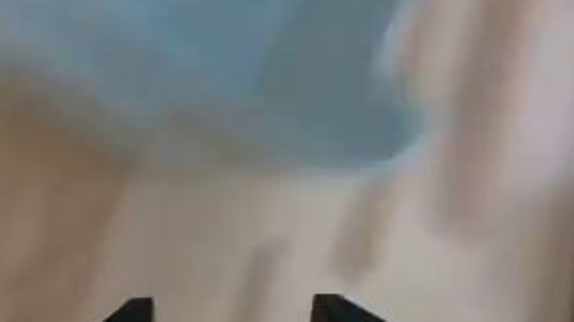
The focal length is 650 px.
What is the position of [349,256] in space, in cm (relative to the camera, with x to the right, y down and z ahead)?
(1.9, 3.1, 21.6)

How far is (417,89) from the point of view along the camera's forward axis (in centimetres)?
24.0

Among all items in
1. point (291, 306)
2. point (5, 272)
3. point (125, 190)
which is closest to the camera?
point (5, 272)

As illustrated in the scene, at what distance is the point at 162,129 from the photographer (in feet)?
0.608

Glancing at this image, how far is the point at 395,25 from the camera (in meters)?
0.238

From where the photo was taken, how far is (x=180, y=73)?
0.191 metres

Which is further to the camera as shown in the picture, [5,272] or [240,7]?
[240,7]

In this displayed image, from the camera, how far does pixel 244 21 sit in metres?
0.205

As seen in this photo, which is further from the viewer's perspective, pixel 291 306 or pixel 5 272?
pixel 291 306

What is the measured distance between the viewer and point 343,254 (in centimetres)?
21.4

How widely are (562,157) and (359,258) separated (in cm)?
10.7

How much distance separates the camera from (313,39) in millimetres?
218

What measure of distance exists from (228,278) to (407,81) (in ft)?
0.318

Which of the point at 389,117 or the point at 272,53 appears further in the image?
the point at 389,117

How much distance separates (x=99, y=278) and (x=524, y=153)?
17.2 centimetres

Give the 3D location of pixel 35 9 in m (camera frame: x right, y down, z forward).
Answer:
(-0.067, -0.041, 0.169)

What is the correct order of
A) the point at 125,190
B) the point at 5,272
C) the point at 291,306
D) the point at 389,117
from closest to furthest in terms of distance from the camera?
the point at 5,272, the point at 125,190, the point at 291,306, the point at 389,117

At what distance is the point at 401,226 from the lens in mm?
229

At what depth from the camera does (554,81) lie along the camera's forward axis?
280mm

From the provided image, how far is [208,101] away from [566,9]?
169 millimetres

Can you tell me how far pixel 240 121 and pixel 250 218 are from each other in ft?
0.096

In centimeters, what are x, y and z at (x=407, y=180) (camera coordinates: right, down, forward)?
(4.0, 0.7, 23.3)

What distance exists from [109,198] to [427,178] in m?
0.116
